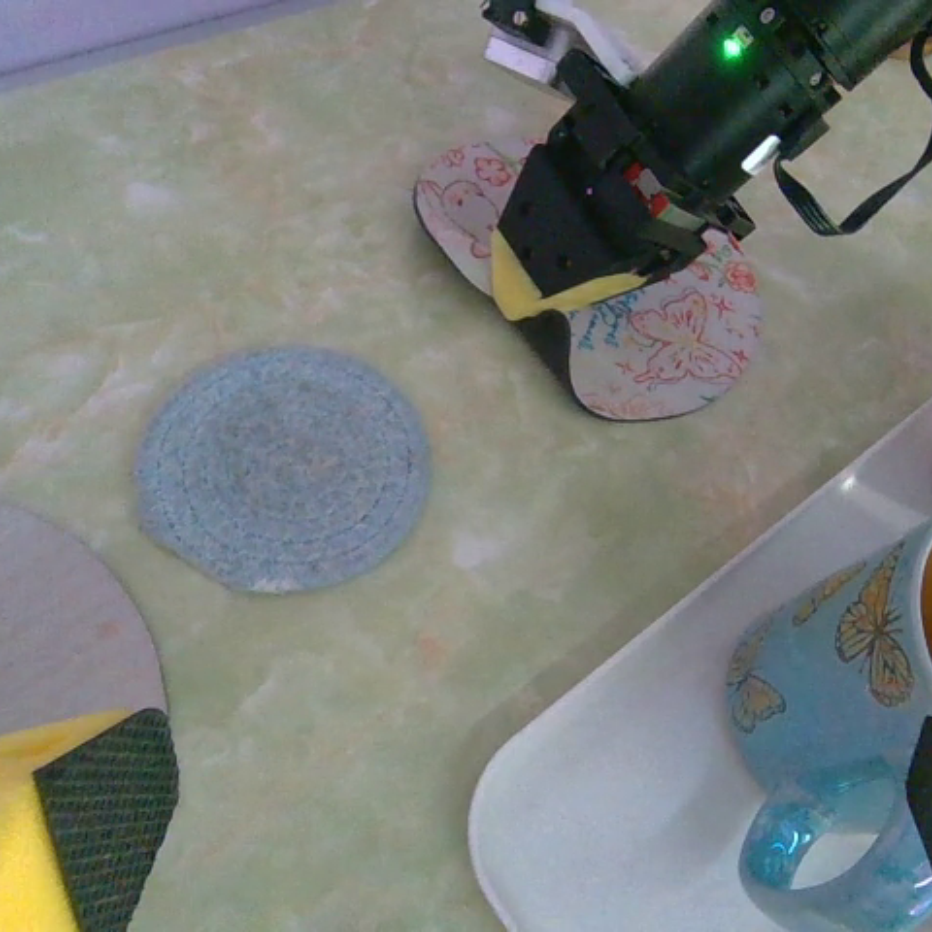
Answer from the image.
<question>Would taping a card over the left half of the image leave the grey-blue round coaster at (282, 470) mostly uncovered?
A: yes
B: no</question>
<answer>B</answer>
<question>Does dragging the blue handle at (886, 894) leftward take it away from the middle of the image?
A: yes
B: no</question>
<answer>B</answer>
<question>I want a half-size crop that includes the blue handle at (886, 894). Which half do I discard, left or right?
A: right
B: left</question>
<answer>B</answer>
